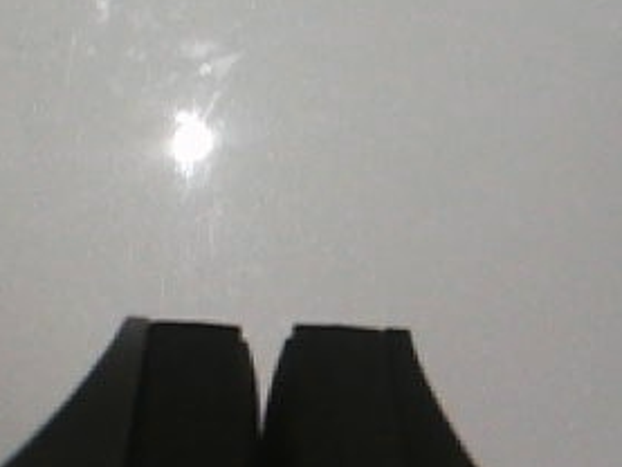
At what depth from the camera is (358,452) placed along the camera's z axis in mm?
95

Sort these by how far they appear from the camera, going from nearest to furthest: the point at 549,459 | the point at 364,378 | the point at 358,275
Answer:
the point at 364,378 → the point at 549,459 → the point at 358,275

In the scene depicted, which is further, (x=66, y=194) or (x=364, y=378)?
(x=66, y=194)

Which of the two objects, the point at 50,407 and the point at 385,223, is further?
the point at 385,223

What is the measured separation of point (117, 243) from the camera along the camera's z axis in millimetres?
383

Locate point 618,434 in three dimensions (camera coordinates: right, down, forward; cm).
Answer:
(9.5, 6.2, 35.3)

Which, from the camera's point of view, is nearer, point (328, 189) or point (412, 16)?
point (328, 189)

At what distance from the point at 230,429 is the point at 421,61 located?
1.080 feet

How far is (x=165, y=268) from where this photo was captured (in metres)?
0.379

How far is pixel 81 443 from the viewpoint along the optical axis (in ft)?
0.303

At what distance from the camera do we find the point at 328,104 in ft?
1.330

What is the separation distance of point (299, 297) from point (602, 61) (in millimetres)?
146

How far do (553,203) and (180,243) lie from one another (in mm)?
130

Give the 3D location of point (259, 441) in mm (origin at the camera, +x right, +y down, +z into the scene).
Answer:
(-5, 18, 100)

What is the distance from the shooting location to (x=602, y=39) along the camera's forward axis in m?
0.415

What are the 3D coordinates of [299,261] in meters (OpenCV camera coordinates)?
(-0.004, 0.010, 0.379)

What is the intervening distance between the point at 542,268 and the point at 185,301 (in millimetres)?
121

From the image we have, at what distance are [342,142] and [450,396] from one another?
99 mm

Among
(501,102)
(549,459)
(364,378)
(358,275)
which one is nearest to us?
(364,378)

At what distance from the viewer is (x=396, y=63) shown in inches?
16.23

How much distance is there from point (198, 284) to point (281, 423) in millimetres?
277

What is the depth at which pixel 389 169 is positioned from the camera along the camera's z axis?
1.290ft

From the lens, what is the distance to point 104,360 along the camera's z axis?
0.107 metres
